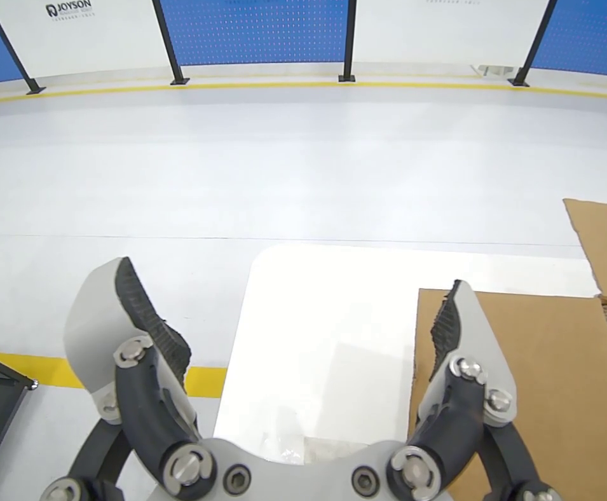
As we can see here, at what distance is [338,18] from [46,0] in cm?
227.2

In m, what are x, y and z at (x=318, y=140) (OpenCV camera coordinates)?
(0.095, -0.687, 1.937)

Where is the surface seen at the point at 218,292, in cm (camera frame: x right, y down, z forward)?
(-33.1, 16.3, 118.0)

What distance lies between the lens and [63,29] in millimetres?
2376

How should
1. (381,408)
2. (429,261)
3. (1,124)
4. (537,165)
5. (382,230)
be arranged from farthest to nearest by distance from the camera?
1. (1,124)
2. (537,165)
3. (382,230)
4. (429,261)
5. (381,408)

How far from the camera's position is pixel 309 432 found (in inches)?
11.25

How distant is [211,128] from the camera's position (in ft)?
6.745

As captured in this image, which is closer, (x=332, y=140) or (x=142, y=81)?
(x=332, y=140)

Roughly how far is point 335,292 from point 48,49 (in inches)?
139.03

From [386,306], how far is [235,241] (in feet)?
3.499

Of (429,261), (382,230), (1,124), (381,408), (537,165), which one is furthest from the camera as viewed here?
(1,124)

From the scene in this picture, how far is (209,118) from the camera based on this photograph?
7.099 ft

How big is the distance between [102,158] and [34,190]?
1.353 feet

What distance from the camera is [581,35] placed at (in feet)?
7.388

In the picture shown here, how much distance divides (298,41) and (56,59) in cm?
211.6

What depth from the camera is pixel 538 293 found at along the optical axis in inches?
15.74

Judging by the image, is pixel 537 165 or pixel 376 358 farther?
pixel 537 165

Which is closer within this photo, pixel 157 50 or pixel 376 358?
pixel 376 358

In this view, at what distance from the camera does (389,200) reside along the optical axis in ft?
5.052

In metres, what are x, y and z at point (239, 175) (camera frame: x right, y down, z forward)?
(-0.351, -0.411, 1.697)

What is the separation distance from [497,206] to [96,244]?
6.284 feet

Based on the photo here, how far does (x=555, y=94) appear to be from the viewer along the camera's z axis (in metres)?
2.425

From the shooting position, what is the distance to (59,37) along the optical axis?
7.927 ft
